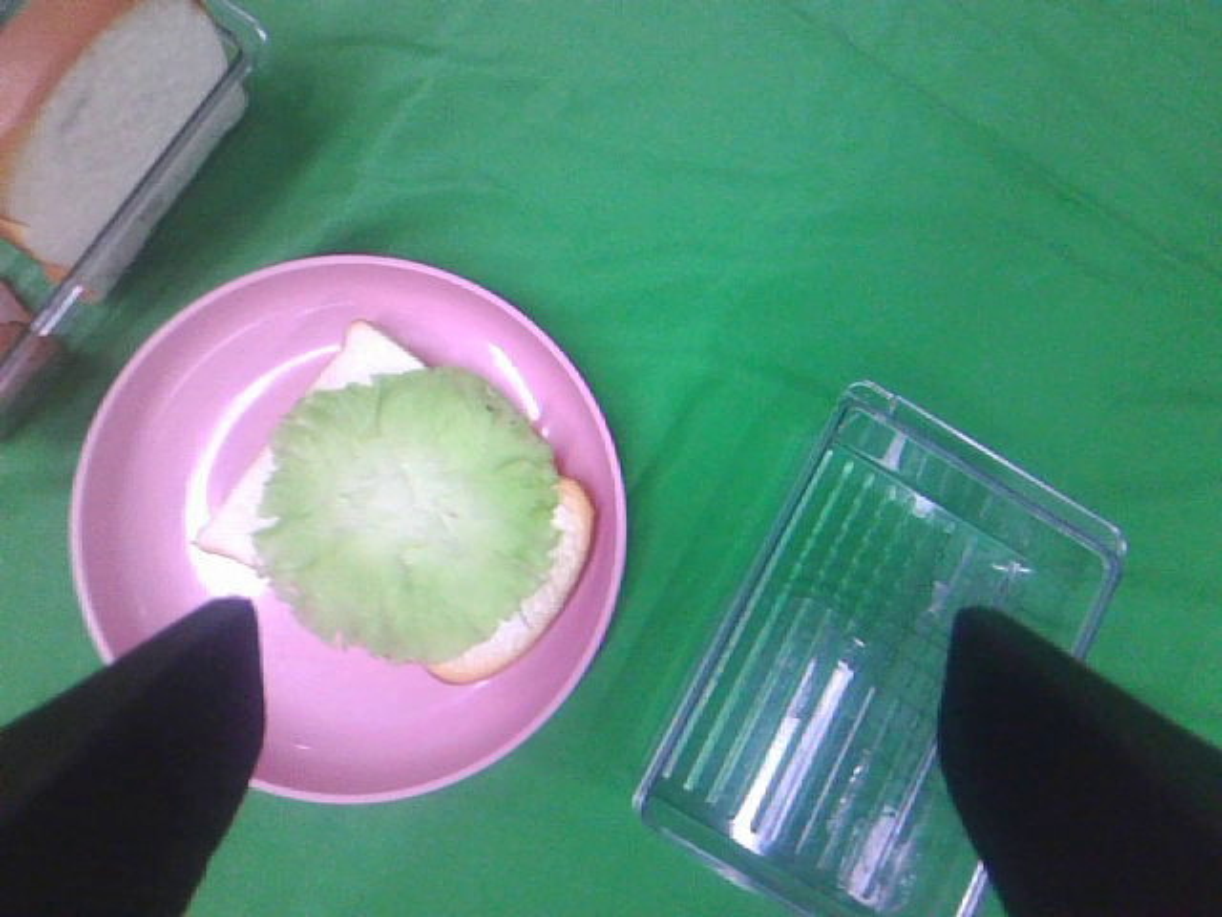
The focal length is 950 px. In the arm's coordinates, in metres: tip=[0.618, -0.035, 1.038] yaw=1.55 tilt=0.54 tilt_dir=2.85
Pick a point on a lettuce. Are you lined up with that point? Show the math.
Lettuce: at (409, 495)
Spot straight below the gripper: (489, 604)
Gap right in the image ≈ -0.032 m
Gap up in the image ≈ 0.041 m
Image right, in the arm's axes = (cos(yaw), sin(yaw)) = (cos(1.55), sin(1.55)) = (0.021, 1.000)
Image up, in the arm's axes = (-sin(yaw), cos(yaw)) = (-1.000, 0.021)
Move = gap right × image right + gap up × image up = -0.032 × (0.021, 1.000) + 0.041 × (-1.000, 0.021) = (-0.042, -0.031) m
Goal = tip + move = (0.618, -0.035) + (-0.042, -0.031) = (0.576, -0.066) m
Distance to move = √((-0.042)² + (-0.031)²) = 0.052 m
Lined up (within 0.02 m)? 0.052 ≥ 0.02, so no
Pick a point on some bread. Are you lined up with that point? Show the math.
Bread: at (367, 354)
Spot straight below the gripper: (489, 604)
Gap right in the image ≈ -0.049 m
Gap up in the image ≈ 0.096 m
Image right, in the arm's axes = (cos(yaw), sin(yaw)) = (cos(1.55), sin(1.55)) = (0.021, 1.000)
Image up, in the arm's axes = (-sin(yaw), cos(yaw)) = (-1.000, 0.021)
Move = gap right × image right + gap up × image up = -0.049 × (0.021, 1.000) + 0.096 × (-1.000, 0.021) = (-0.097, -0.047) m
Goal = tip + move = (0.618, -0.035) + (-0.097, -0.047) = (0.521, -0.082) m
Distance to move = √((-0.097)² + (-0.047)²) = 0.108 m
Lined up (within 0.02 m)? 0.108 ≥ 0.02, so no
